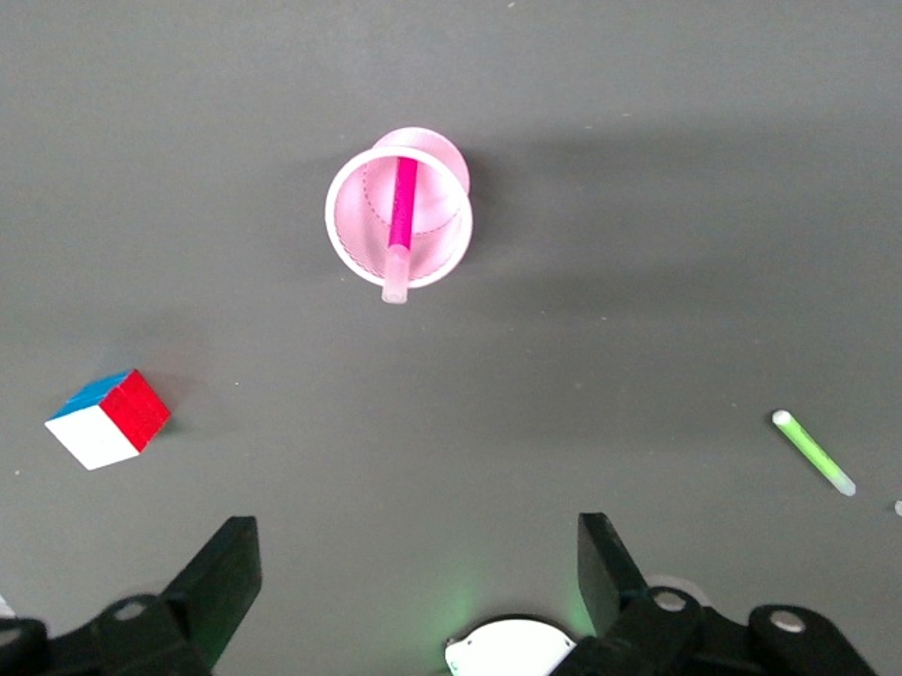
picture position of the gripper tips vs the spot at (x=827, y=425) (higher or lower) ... Lower.
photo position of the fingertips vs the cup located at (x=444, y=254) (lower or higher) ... Lower.
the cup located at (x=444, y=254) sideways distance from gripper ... Right 0.3 cm.
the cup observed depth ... 36.4 cm.
